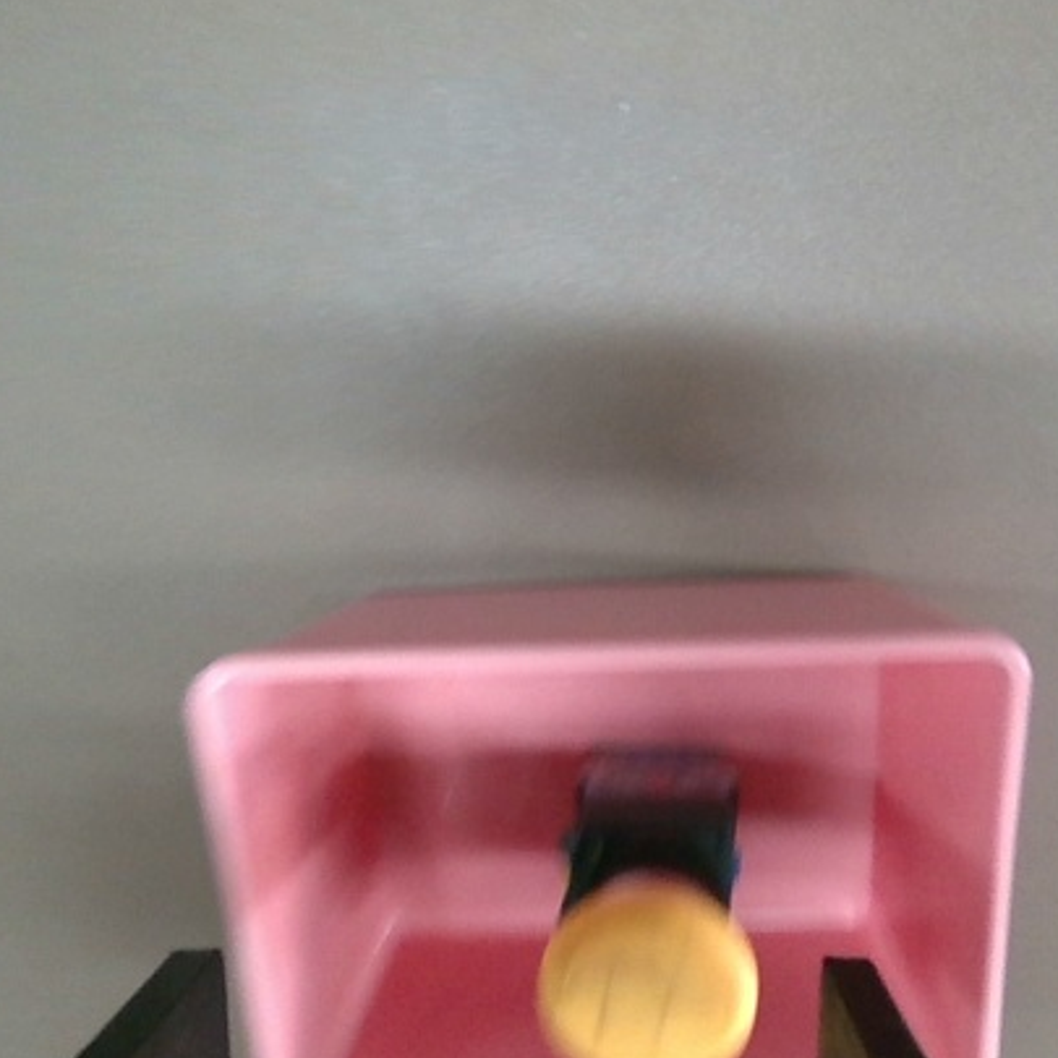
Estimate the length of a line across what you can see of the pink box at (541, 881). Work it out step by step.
Real span ≈ 14.5 cm
Edges: (222, 891), (1008, 868)
Span in the image = √((1008 - 222)² + (891 - 868)²) = 786 px
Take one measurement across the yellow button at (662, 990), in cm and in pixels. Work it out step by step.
Real span ≈ 3.9 cm
Edges: (539, 990), (756, 990)
Span in the image = 756 - 539 = 217 px
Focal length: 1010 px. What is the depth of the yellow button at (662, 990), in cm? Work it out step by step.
Distance = focal length × real span / span in the image = 1010 × 3.9 / 217 = 18.2 cm
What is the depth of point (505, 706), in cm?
25.1
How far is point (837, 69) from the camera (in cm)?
21.0
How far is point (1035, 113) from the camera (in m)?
0.211
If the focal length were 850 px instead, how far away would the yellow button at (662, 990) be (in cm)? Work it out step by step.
Distance = focal length × real span / span in the image = 850 × 3.9 / 217 = 15.3 cm
